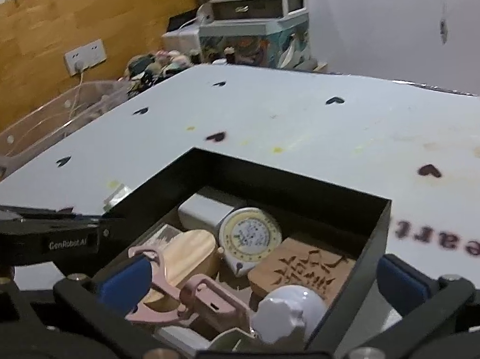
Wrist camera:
Query: If the robot picked up the carved wooden block at pixel (301, 268), which way would it have to carry it in the image to reach the white block at pixel (205, 213), down or up?
Result: up
Query: Does the round tape measure span more than 3.5 cm in width? (Y/N)
Result: Y
Query: To land on the carved wooden block at pixel (301, 268), should the black box at pixel (297, 183) move up or down on screen?
Result: down
Query: To get to the white block at pixel (205, 213) in this view, which way must the carved wooden block at pixel (301, 268) slide, left or right?
Result: left
